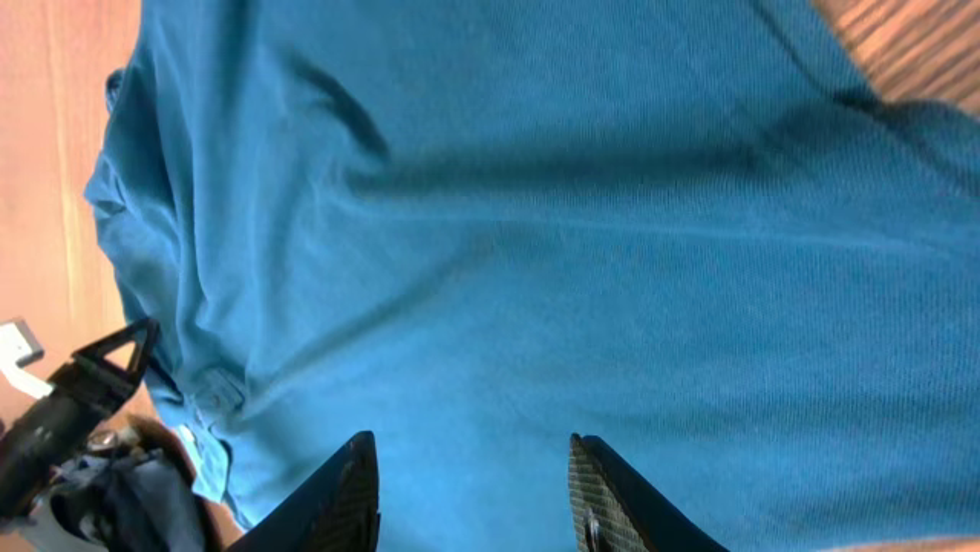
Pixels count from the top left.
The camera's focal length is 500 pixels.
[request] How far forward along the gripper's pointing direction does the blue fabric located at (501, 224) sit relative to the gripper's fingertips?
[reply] 5.6 inches in the pointing direction.
